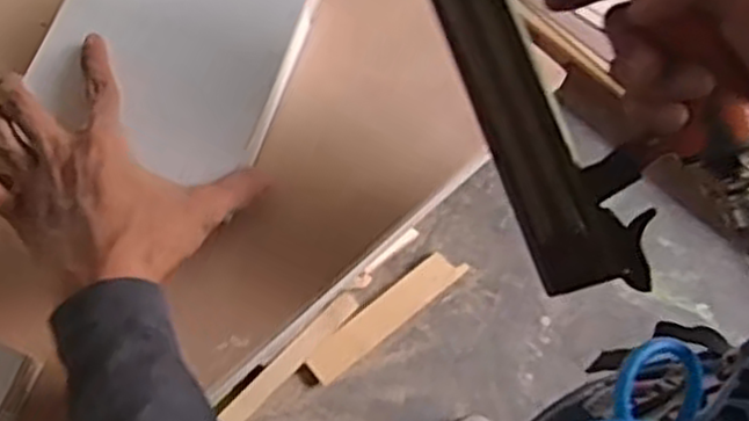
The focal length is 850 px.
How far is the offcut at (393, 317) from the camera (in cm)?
146.0
